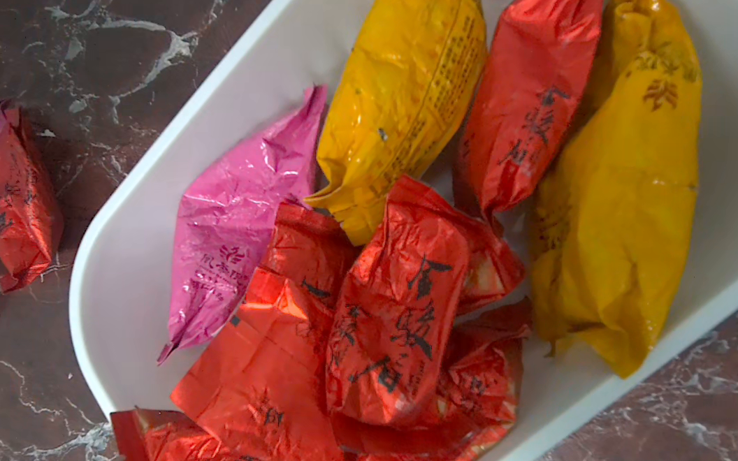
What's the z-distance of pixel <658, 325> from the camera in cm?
13.2 centimeters

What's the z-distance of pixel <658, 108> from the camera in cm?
14.4 centimeters

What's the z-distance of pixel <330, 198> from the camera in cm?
15.7 centimeters

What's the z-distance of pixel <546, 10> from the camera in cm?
16.5 centimeters

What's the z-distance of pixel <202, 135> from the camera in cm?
18.2 centimeters

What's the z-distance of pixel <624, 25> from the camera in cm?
15.7 centimeters

